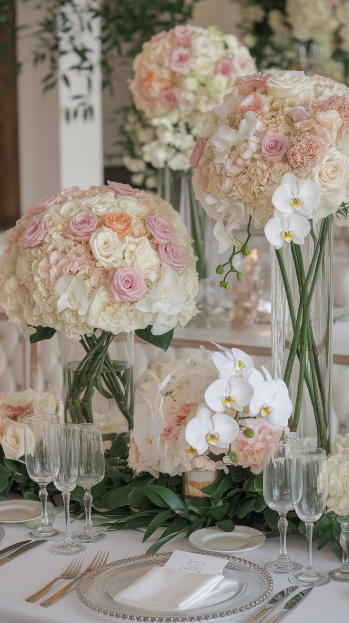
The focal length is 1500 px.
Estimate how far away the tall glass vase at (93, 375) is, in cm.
322.5
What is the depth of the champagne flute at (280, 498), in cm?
276.7
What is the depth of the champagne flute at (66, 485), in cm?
290.6
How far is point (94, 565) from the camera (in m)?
2.829
